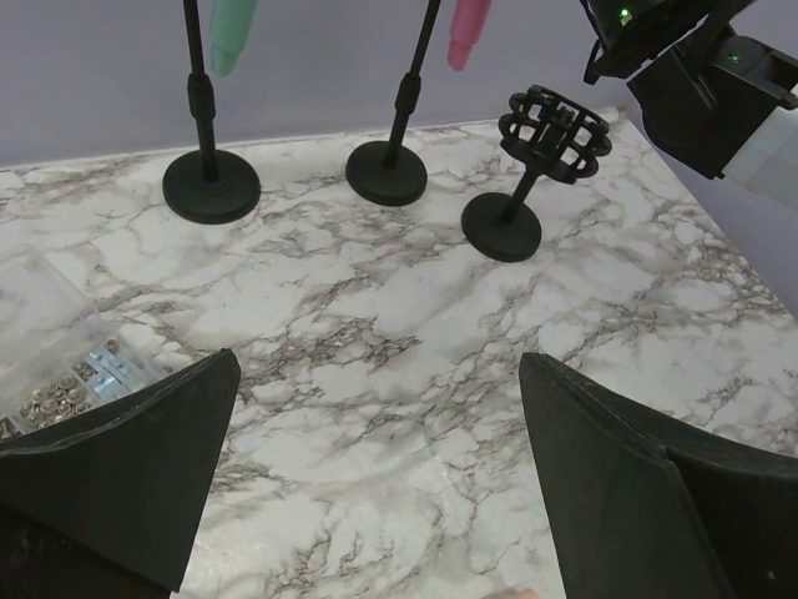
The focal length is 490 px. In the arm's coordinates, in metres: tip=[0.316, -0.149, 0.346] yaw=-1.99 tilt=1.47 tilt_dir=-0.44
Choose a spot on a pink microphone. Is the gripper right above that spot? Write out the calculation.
Pink microphone: at (461, 28)
Where the gripper would land: (307, 538)
Gap right in the picture ≈ 0.090 m
Gap up in the picture ≈ 0.430 m
Picture right, in the arm's axes = (cos(yaw), sin(yaw)) = (cos(-1.99), sin(-1.99)) = (-0.407, -0.913)
Picture up, in the arm's axes = (-sin(yaw), cos(yaw)) = (0.913, -0.407)
Move = gap right × picture right + gap up × picture up = 0.090 × (-0.407, -0.913) + 0.430 × (0.913, -0.407) = (0.356, -0.257) m
Target = tip + move = (0.316, -0.149) + (0.356, -0.257) = (0.672, -0.406) m
Length of the move = √(0.356² + (-0.257)²) = 0.439 m
Lined up (within 0.02 m)? 0.439 ≥ 0.02, so no
